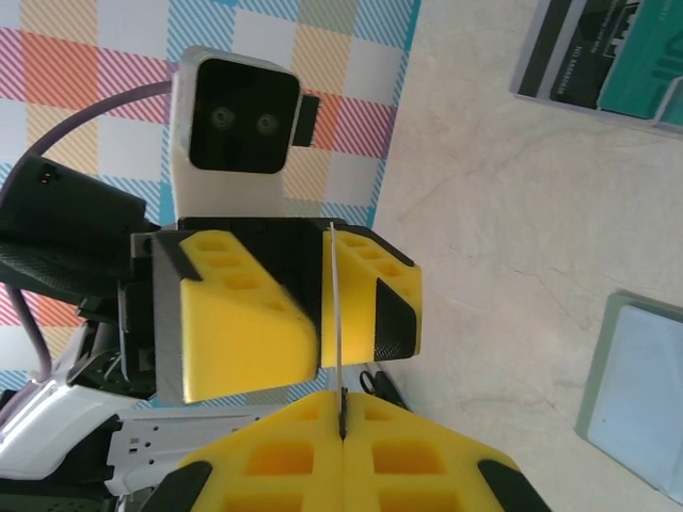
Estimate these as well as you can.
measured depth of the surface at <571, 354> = 310mm.
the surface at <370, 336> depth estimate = 143mm.
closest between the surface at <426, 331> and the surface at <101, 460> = The surface at <101, 460>.
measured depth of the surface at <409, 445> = 69mm.
